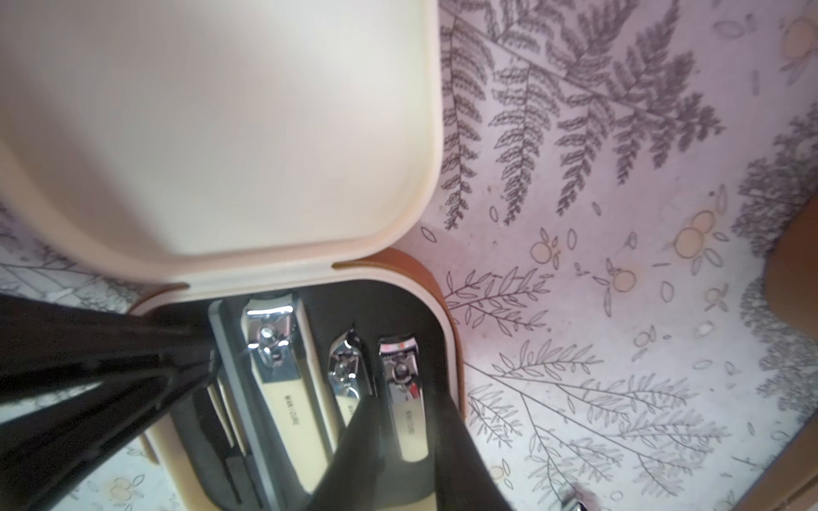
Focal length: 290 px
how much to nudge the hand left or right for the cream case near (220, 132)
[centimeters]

Left: 4.4 centimeters.

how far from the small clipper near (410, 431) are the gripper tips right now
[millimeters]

8 millimeters.

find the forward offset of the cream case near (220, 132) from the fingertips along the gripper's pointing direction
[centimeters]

0.9 centimeters.

